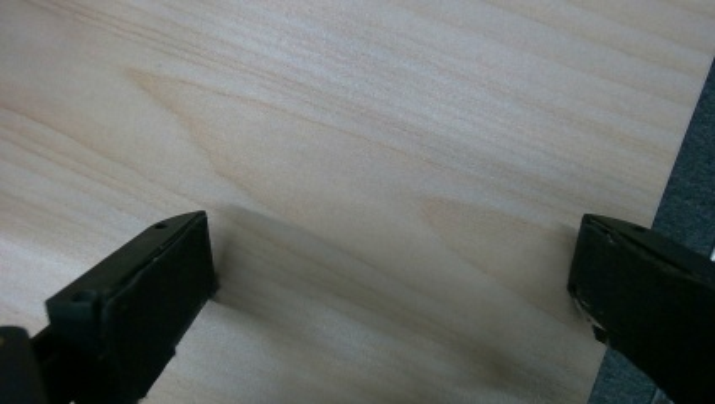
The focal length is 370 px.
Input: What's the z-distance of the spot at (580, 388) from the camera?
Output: 9.7 centimeters
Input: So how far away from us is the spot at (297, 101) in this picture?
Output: 9.9 centimeters
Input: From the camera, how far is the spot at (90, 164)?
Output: 9.9 centimeters
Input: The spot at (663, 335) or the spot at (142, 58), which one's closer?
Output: the spot at (663, 335)
